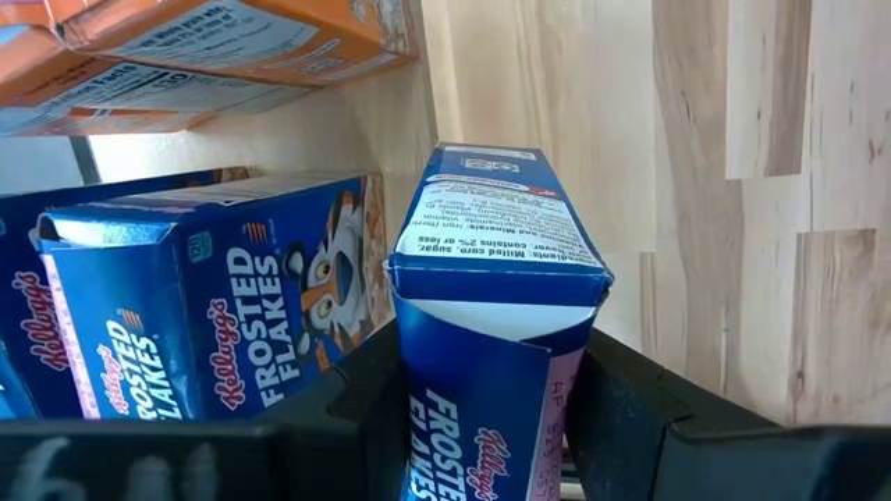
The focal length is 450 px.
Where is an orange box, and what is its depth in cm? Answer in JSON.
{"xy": [298, 42], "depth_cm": 12.0}
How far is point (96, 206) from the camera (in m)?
0.11
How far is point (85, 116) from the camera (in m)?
0.15
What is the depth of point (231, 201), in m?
0.12
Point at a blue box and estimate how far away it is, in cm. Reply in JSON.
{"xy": [503, 277], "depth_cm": 7.3}
